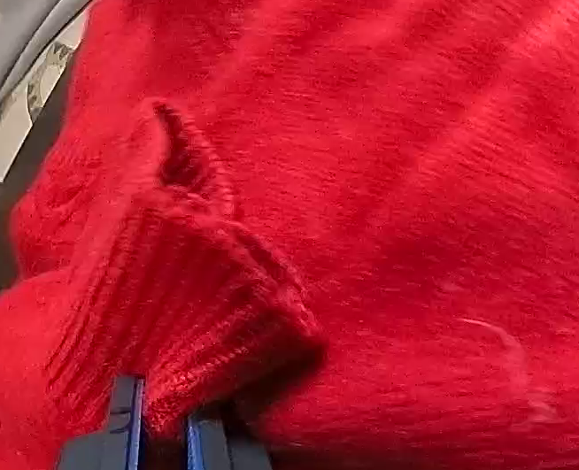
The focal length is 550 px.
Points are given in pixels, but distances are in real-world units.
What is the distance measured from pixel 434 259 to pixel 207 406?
0.047 metres

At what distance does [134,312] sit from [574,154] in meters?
0.080

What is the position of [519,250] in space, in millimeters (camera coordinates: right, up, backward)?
(38, -2, -83)

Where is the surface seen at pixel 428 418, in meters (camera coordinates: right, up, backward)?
(0.022, -0.026, -0.076)

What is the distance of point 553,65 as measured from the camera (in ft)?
0.264

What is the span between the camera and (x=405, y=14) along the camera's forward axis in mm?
107

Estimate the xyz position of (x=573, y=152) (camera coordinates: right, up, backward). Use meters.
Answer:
(0.046, 0.013, -0.077)

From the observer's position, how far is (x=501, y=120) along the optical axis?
0.288ft

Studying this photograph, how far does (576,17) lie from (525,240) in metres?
0.038

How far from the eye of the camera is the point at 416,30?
10.5 centimetres

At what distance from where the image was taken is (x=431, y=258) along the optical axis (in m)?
0.092

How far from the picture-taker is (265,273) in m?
0.090

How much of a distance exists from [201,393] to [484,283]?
2.03 inches

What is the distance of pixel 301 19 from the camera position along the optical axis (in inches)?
4.94

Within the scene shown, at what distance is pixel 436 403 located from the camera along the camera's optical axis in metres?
0.076

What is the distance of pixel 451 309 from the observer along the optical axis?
0.088m
